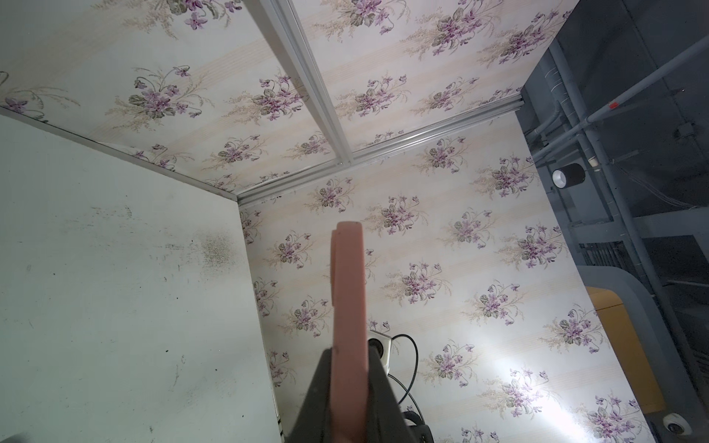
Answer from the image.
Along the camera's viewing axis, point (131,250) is 430 mm out.
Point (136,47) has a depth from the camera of 347 mm.
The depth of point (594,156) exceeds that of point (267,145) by 1332 mm.
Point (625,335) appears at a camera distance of 1806 mm.
